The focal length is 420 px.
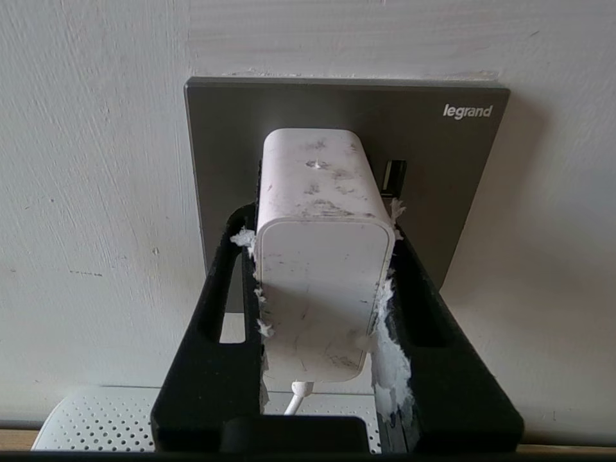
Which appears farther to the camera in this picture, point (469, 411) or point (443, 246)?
point (443, 246)

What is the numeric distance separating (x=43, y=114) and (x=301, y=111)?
0.250 feet

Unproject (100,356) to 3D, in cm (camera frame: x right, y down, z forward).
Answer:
(-9.8, 5.9, 18.7)

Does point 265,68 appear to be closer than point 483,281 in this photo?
Yes

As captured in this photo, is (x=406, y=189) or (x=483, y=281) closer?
(x=406, y=189)

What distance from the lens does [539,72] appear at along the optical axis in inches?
4.87

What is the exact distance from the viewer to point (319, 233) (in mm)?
91

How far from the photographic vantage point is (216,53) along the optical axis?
11.2cm

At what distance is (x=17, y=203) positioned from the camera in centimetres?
13.5

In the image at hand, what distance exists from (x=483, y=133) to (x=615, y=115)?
4.7 centimetres

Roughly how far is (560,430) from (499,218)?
162 mm

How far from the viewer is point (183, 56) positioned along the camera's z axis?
111 millimetres

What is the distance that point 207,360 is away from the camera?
0.247 ft

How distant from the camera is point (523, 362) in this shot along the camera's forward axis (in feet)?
0.68

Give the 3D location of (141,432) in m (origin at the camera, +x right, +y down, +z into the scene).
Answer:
(-0.076, 0.092, 0.183)

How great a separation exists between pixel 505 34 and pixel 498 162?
3.8cm

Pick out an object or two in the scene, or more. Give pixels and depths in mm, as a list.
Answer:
- dark grey wall socket (440, 167): 127 mm
- white adapter (321, 256): 94 mm

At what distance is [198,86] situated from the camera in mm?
107
